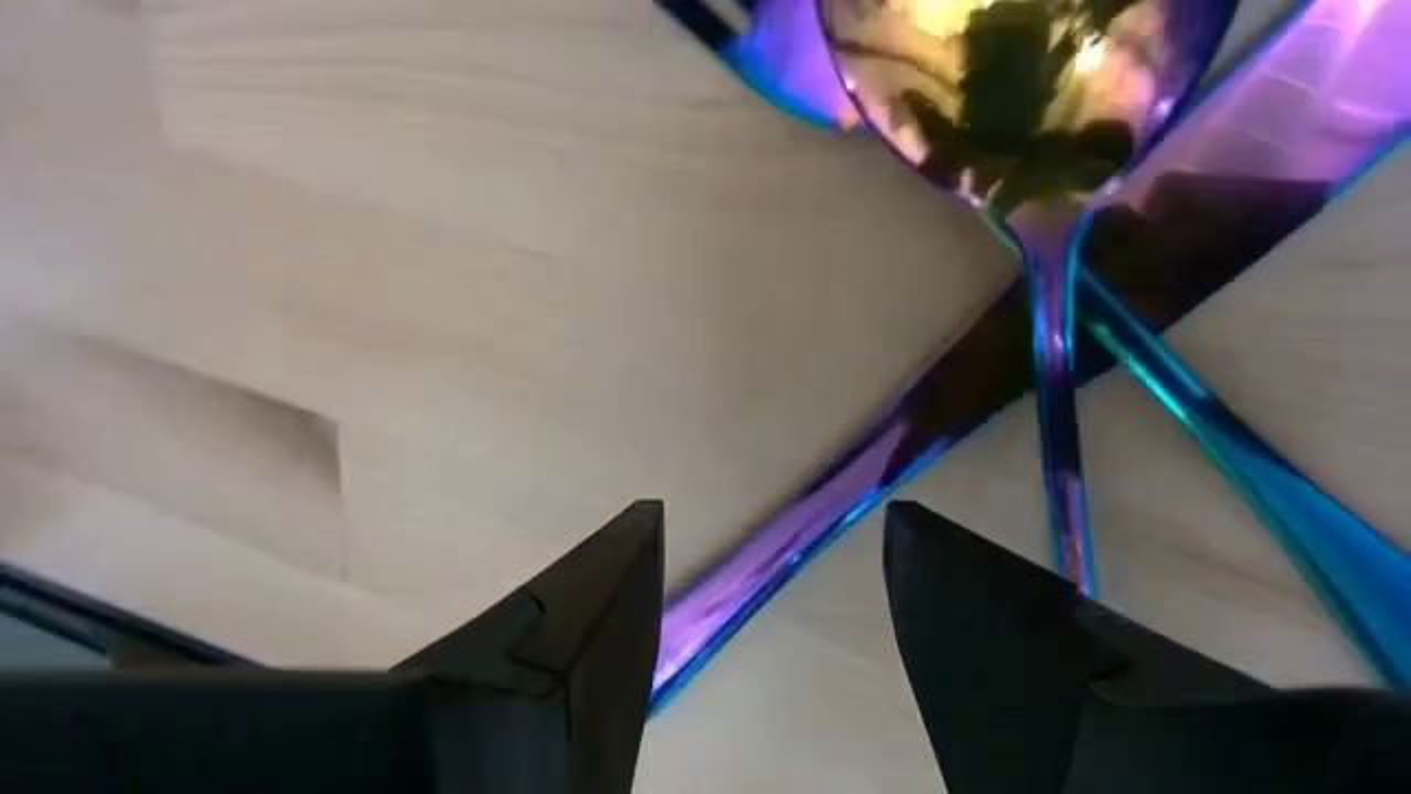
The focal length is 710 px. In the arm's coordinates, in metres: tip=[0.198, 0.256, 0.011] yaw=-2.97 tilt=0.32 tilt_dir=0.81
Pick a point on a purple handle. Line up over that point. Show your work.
Purple handle: pixel (882, 466)
Going straight down, the gripper lands at: (791, 471)
Gap right in the picture ≈ 0.015 m
Gap up in the picture ≈ 0.005 m
Picture right, in the arm's axes = (cos(yaw), sin(yaw)) = (cos(-2.97), sin(-2.97)) = (-0.985, -0.171)
Picture up, in the arm's axes = (-sin(yaw), cos(yaw)) = (0.171, -0.985)
Move = gap right × picture right + gap up × picture up = 0.015 × (-0.985, -0.171) + 0.005 × (0.171, -0.985) = (-0.014, -0.007) m
Goal = tip + move = (0.198, 0.256) + (-0.014, -0.007) = (0.184, 0.249) m
Distance to move = √((-0.014)² + (-0.007)²) = 0.016 m
Lined up before moving (within 0.02 m)? 0.016 < 0.02, so yes
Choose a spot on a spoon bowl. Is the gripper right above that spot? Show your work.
Spoon bowl: pixel (1004, 91)
Going straight down, the gripper lands at: (791, 471)
Gap right in the picture ≈ 0.022 m
Gap up in the picture ≈ 0.061 m
Picture right, in the arm's axes = (cos(yaw), sin(yaw)) = (cos(-2.97), sin(-2.97)) = (-0.985, -0.171)
Picture up, in the arm's axes = (-sin(yaw), cos(yaw)) = (0.171, -0.985)
Move = gap right × picture right + gap up × picture up = 0.022 × (-0.985, -0.171) + 0.061 × (0.171, -0.985) = (-0.011, -0.064) m
Goal = tip + move = (0.198, 0.256) + (-0.011, -0.064) = (0.187, 0.192) m
Distance to move = √((-0.011)² + (-0.064)²) = 0.065 m
Lined up (within 0.02 m)? 0.065 ≥ 0.02, so no
